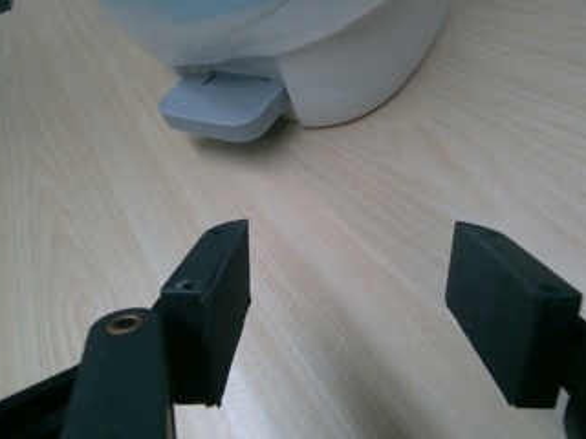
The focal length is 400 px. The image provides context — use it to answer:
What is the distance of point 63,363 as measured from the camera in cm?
16.9

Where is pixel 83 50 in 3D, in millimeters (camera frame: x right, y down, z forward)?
(-183, -148, 353)

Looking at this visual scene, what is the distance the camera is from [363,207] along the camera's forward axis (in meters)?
0.180

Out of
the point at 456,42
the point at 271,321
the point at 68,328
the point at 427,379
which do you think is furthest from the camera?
the point at 456,42

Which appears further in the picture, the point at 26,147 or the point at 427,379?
the point at 26,147

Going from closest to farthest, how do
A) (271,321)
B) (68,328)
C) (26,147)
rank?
(271,321) → (68,328) → (26,147)

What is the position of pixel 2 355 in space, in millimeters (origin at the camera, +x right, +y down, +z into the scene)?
(-127, 60, 178)

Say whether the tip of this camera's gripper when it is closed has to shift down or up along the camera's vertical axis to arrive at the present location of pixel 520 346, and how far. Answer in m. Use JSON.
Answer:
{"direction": "down", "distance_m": 0.017}

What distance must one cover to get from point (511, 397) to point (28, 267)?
222mm

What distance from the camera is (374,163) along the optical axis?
0.194 m

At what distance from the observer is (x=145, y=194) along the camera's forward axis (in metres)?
0.220

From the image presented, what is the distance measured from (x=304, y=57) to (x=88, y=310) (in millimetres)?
149

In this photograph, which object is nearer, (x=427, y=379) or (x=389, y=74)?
(x=427, y=379)

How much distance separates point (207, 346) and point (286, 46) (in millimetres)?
139

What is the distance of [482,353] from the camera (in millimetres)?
84

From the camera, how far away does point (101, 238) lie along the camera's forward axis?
20.8 cm

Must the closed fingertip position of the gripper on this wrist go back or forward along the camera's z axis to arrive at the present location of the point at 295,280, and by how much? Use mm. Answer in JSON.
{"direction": "forward", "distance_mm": 54}

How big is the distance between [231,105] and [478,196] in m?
0.125

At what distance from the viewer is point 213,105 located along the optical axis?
0.669 feet

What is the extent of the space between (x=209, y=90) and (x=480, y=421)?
190mm

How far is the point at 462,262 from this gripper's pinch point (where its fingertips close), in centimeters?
3.3

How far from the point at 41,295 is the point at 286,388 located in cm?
13.2

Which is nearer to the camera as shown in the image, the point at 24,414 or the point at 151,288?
the point at 24,414

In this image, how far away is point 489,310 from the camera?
81 mm

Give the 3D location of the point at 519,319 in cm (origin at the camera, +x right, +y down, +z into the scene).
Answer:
(4.2, 1.8, 7.1)

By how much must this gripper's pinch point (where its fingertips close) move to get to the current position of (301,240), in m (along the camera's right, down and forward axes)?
(-0.010, 0.003, 0.065)

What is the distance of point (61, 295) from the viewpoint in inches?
7.54
